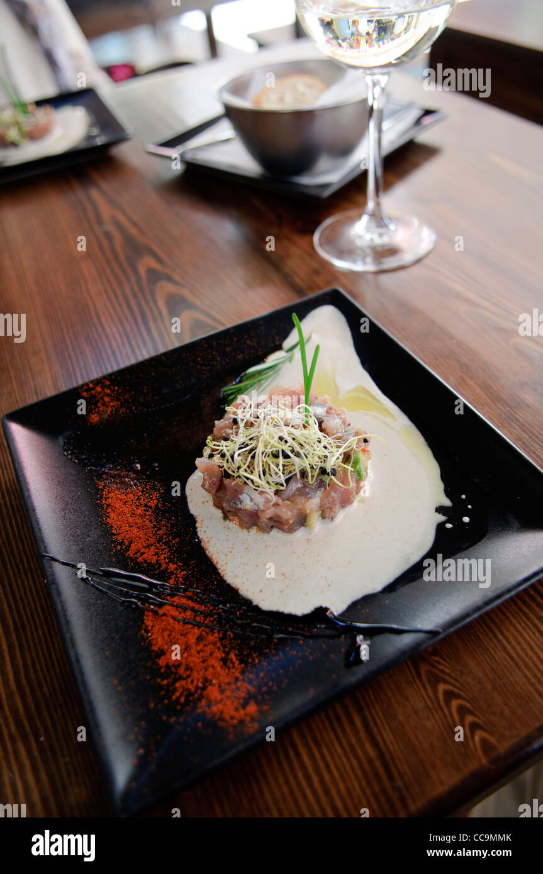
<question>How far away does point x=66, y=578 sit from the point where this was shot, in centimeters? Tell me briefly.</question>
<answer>Around 33 cm.</answer>
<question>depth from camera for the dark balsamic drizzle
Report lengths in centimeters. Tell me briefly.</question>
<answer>The camera is 32 cm from the dark balsamic drizzle.</answer>
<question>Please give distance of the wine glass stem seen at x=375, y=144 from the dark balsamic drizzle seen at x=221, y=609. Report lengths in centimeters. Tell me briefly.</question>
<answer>About 31 cm.</answer>
